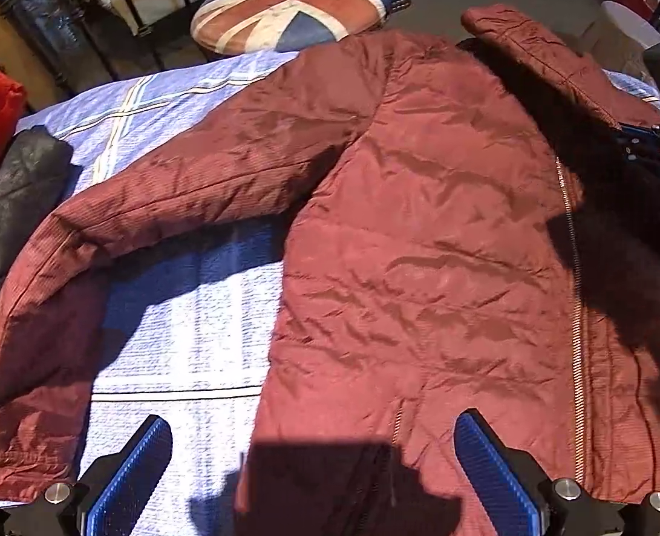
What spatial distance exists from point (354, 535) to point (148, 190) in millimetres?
264

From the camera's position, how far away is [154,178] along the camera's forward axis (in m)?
0.229

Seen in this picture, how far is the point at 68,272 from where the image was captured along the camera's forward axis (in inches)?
8.23

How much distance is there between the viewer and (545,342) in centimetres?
24.6

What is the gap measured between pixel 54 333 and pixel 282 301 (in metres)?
0.174

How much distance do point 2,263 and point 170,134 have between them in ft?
0.694

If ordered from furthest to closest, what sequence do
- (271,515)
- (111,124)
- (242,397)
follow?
(111,124) → (242,397) → (271,515)

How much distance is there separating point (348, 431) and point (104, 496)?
0.594 ft

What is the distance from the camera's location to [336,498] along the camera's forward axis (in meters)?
0.201

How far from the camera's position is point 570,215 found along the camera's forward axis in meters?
0.277

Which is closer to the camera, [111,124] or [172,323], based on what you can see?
[172,323]

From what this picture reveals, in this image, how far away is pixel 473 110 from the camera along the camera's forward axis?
306mm

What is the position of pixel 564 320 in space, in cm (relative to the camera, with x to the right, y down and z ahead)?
(18.8, 3.6, 25.2)

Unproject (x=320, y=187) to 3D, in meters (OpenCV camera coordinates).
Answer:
(-0.007, -0.062, 0.282)

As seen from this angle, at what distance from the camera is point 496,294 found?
262 mm

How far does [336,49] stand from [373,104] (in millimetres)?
73

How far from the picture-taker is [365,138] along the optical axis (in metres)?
0.287

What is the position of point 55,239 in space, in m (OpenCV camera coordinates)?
(-0.181, -0.024, 0.198)

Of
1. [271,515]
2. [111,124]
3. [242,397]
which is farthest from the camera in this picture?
[111,124]

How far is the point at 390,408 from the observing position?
0.746 feet

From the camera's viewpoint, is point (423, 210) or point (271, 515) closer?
point (271, 515)

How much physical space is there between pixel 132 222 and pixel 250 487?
193 mm
